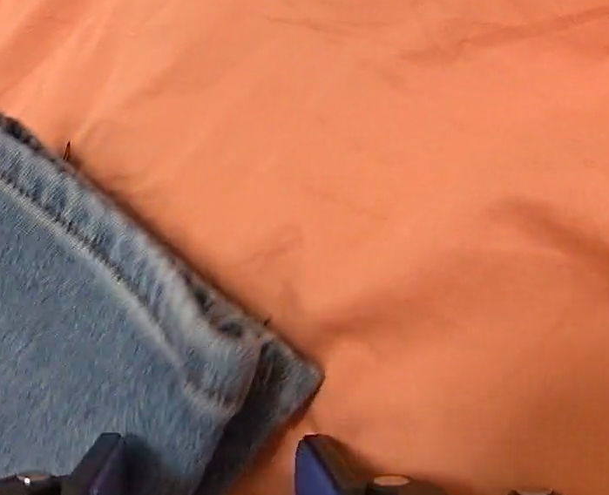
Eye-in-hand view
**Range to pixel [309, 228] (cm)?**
16.5

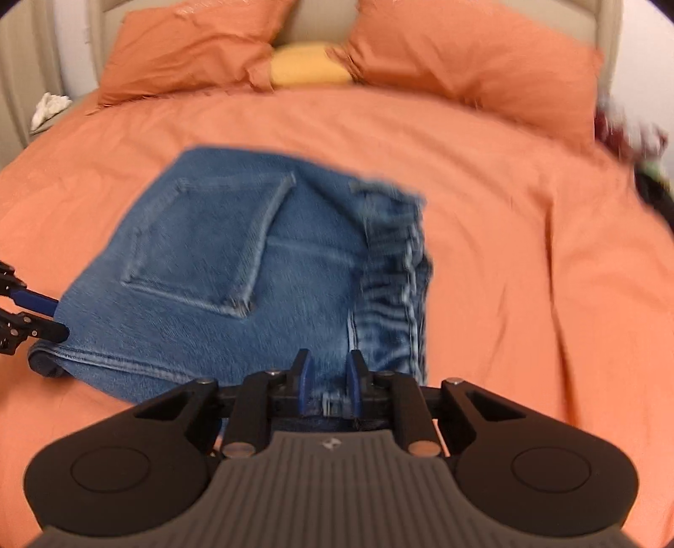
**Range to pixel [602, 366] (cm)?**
19.1

